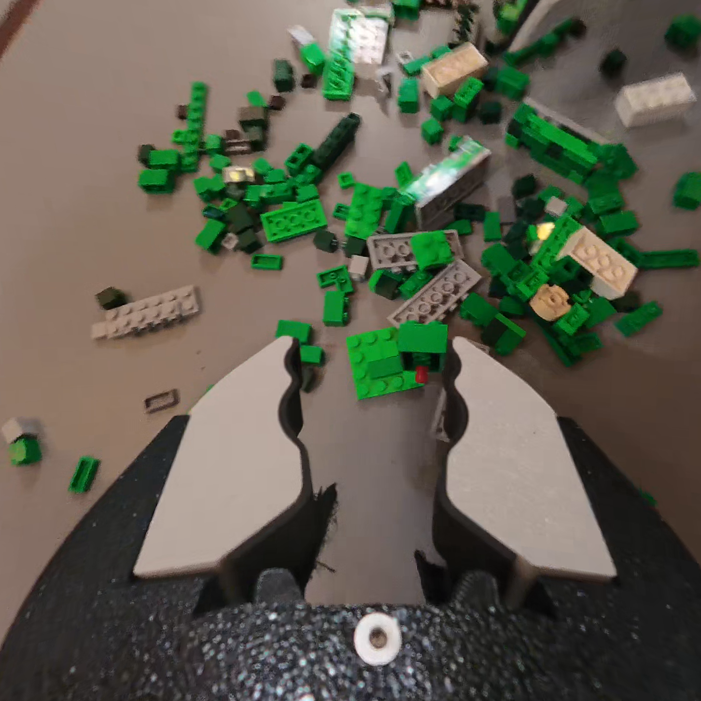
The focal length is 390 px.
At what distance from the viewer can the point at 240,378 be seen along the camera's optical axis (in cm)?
10.7

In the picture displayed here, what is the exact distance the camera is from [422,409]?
18.1 centimetres

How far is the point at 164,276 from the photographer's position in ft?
0.722

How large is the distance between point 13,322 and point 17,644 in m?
0.225

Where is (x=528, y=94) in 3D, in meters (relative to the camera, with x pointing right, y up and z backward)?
(0.103, 0.146, -0.225)

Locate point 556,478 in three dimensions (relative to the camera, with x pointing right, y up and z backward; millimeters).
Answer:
(41, -25, -73)

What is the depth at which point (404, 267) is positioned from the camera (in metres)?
0.190

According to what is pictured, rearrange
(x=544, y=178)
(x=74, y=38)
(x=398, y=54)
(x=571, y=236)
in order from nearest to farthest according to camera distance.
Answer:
1. (x=571, y=236)
2. (x=544, y=178)
3. (x=398, y=54)
4. (x=74, y=38)

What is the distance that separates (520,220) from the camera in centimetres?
19.8

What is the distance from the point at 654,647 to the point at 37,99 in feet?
1.258

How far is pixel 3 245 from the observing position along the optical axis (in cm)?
23.9

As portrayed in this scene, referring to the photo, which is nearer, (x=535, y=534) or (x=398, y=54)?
(x=535, y=534)

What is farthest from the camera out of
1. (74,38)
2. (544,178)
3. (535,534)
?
(74,38)

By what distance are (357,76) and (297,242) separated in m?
0.115

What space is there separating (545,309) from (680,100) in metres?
0.145

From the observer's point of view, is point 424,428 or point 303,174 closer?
point 424,428

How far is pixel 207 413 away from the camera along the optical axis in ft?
0.309

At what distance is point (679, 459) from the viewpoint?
0.521 feet

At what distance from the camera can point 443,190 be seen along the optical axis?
19.4cm

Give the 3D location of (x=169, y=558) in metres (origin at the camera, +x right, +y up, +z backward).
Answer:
(-0.029, -0.034, -0.063)

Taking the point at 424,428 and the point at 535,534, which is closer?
the point at 535,534

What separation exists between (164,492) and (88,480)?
14.8 cm

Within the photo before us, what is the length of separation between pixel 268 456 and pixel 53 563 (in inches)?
1.45
